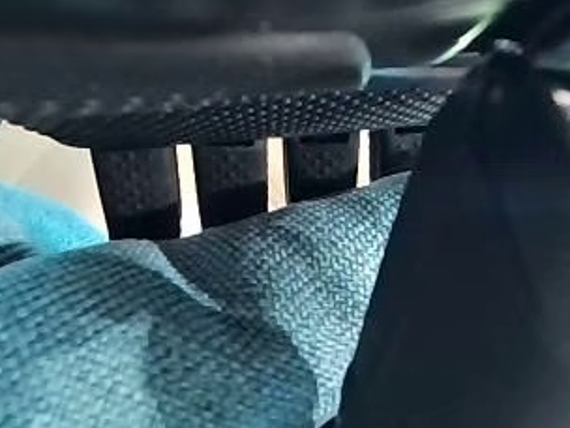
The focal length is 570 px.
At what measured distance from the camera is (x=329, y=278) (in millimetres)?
88

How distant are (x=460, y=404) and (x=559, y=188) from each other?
0.029 m

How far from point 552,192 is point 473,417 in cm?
2.9

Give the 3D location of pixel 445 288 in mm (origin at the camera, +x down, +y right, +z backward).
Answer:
(9, 19, -70)

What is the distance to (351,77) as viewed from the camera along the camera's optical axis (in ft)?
0.243

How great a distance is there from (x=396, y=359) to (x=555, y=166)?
33mm

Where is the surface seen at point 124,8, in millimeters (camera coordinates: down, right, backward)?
(-22, -17, -59)

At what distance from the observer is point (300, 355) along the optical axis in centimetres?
8.0

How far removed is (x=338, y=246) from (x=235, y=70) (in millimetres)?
36

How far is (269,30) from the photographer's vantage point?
6.4cm

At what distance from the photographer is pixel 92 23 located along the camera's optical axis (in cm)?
6.1

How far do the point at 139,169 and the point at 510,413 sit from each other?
0.069 meters

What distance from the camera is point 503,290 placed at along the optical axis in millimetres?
64

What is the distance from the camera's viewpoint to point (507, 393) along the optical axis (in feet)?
0.218

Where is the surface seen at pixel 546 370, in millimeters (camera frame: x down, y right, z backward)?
(17, 28, -63)

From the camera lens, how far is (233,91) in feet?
0.238

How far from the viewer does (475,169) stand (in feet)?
0.217
